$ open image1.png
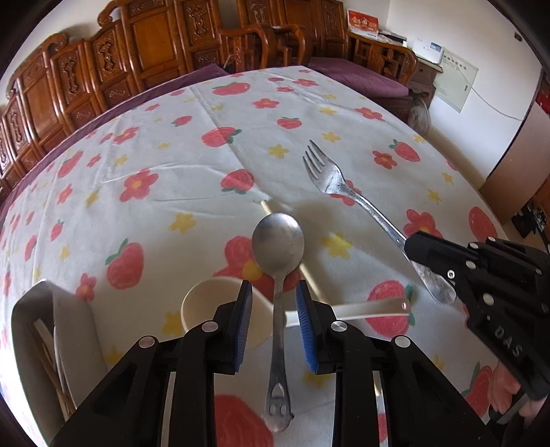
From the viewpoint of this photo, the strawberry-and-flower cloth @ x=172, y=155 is 240 mm away.
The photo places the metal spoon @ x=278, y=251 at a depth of 163 mm.
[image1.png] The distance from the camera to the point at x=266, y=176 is 217 mm.
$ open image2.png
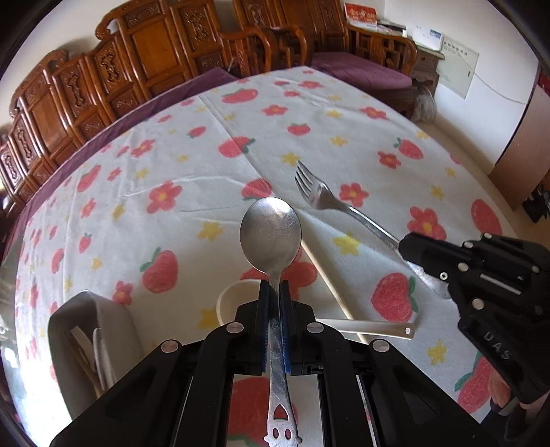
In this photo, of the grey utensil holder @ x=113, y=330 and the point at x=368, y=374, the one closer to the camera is the point at x=368, y=374.
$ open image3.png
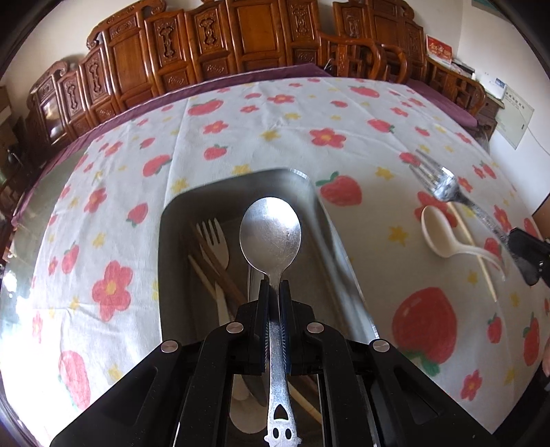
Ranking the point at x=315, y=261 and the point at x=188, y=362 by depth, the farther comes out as the point at x=315, y=261.
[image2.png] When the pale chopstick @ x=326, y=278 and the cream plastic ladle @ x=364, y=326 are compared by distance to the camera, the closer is the cream plastic ladle.
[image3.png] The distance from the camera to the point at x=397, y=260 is 176 mm.
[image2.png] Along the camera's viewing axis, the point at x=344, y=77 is 608 mm out.
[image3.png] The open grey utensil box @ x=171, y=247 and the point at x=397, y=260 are 201 mm apart.
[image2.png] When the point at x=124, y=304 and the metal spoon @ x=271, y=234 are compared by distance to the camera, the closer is the metal spoon @ x=271, y=234.
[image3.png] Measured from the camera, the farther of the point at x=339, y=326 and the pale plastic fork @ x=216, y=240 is the pale plastic fork @ x=216, y=240.
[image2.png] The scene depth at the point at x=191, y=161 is 281 mm.
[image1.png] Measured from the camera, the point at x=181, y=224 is 186 mm away.
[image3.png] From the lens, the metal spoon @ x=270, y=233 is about 137 mm away.
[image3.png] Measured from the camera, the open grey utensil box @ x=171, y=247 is 153 mm away.
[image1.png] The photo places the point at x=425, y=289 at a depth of 153 mm.
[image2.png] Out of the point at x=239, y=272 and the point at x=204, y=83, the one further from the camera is the point at x=204, y=83.
